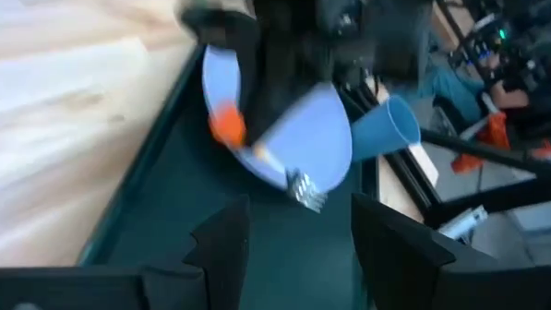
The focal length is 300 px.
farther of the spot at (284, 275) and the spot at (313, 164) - the spot at (313, 164)
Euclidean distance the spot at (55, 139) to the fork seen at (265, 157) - 0.213m
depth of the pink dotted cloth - no pink dotted cloth in this image
